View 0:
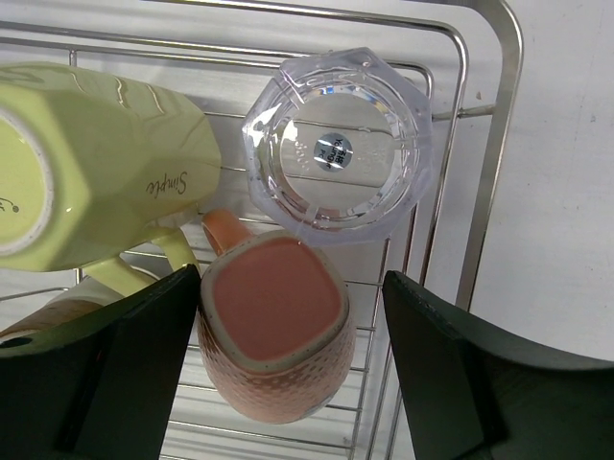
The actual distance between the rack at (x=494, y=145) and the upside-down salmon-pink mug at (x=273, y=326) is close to 9.8 cm.
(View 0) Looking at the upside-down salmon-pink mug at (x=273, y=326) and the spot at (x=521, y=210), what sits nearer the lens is the upside-down salmon-pink mug at (x=273, y=326).
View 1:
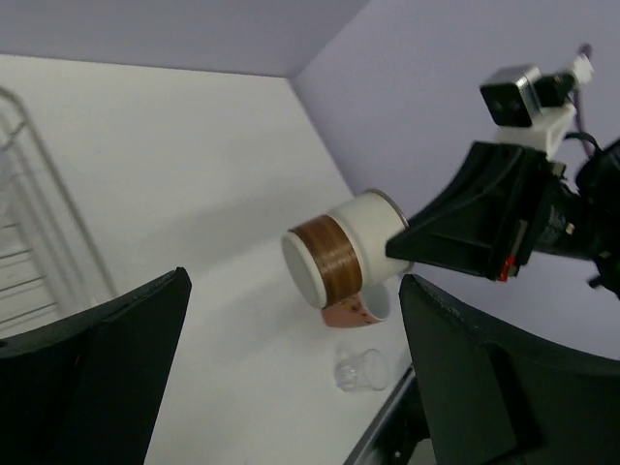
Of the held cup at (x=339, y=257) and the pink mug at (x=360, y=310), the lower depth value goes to the held cup.
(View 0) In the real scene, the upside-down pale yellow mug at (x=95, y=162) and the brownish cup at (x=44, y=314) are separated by 9.8 cm, point to point.
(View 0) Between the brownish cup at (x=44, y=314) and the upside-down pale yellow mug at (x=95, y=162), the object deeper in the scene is the brownish cup.
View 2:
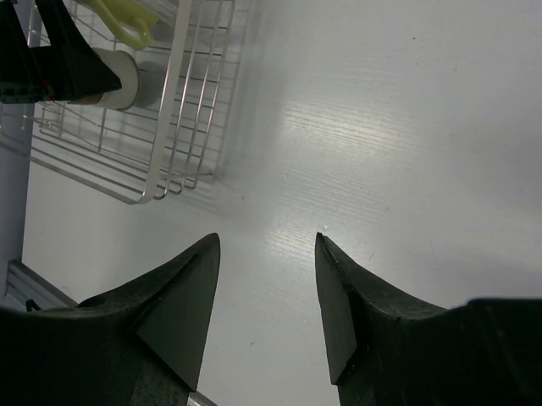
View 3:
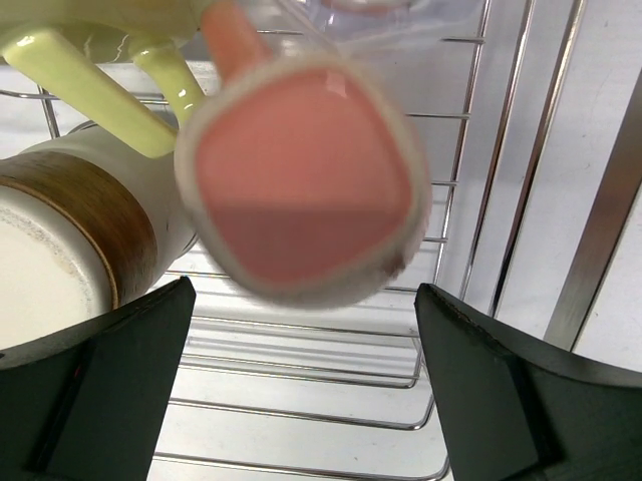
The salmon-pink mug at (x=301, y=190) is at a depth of 10.4 cm.
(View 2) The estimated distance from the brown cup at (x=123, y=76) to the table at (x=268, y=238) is 26.8 cm.
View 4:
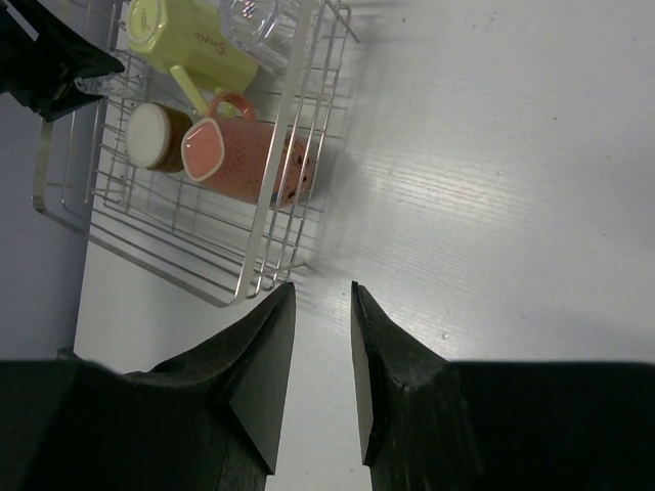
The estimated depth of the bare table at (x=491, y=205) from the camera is 33.5 cm.
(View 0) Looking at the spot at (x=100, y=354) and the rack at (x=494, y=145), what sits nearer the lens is the spot at (x=100, y=354).
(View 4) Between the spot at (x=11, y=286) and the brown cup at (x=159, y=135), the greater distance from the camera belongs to the spot at (x=11, y=286).
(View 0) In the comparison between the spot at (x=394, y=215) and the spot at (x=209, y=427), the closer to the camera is the spot at (x=394, y=215).
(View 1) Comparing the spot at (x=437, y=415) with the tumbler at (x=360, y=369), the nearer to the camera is the spot at (x=437, y=415).
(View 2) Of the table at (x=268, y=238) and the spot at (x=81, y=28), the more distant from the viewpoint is the spot at (x=81, y=28).
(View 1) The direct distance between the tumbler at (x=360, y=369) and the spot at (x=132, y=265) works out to 41.8 cm.
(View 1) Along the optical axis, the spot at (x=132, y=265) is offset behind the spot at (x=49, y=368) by 39.3 cm.
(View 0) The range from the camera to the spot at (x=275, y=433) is 28.7 cm.
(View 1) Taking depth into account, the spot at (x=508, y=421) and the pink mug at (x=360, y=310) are 53.3 cm apart.
